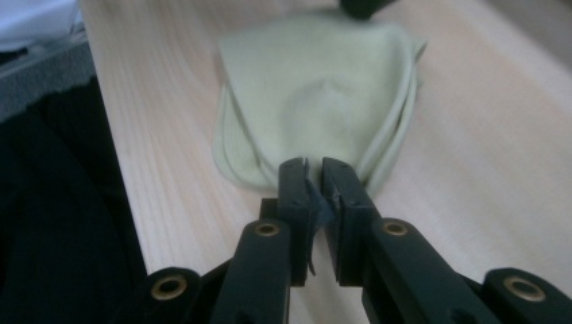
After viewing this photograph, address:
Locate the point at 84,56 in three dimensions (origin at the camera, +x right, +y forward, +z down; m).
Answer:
(-0.736, 1.065, -0.387)

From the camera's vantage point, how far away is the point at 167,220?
0.127 meters

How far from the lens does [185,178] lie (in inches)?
5.31

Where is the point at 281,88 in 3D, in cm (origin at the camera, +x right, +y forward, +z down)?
(-0.2, 12.4, -3.1)

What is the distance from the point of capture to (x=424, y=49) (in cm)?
14.9

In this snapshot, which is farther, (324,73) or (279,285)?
(324,73)

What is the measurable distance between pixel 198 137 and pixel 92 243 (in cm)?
13.9

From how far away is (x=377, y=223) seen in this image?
68 millimetres

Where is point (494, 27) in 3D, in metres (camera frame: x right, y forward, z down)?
(0.109, 0.152, -0.070)

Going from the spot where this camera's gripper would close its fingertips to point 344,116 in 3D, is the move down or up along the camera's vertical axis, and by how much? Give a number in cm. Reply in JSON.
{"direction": "up", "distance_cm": 2.4}

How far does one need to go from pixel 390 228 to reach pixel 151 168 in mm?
113

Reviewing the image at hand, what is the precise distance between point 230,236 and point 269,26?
0.343 feet

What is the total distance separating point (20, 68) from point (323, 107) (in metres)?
1.408

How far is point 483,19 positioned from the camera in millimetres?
155

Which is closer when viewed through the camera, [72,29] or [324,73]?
[324,73]

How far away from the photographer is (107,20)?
0.600 ft

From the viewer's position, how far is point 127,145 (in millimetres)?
145

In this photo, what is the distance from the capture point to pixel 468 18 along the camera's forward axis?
157 mm

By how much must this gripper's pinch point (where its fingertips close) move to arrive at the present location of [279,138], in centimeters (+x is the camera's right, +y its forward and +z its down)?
(-1.1, 0.2, -1.6)

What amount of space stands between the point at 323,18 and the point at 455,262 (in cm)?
12.1

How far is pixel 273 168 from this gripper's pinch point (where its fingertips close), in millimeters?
15

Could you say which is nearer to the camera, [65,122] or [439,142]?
[439,142]

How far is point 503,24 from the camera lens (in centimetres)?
15.2

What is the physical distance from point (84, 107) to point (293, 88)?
24.2cm

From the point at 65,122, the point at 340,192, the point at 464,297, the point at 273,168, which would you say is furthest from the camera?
the point at 65,122

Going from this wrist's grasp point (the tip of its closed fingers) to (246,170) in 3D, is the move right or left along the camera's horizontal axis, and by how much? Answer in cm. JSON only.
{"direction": "left", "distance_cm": 2.6}

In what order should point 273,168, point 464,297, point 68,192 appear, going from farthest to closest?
point 68,192
point 273,168
point 464,297
